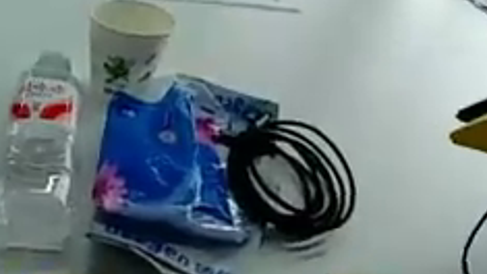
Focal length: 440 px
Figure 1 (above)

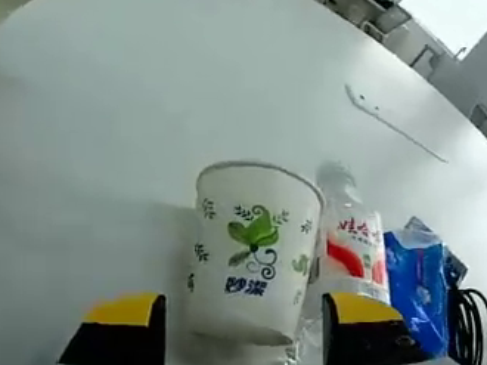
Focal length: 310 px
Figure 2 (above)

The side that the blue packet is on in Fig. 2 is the right.
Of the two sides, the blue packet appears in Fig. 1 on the left.
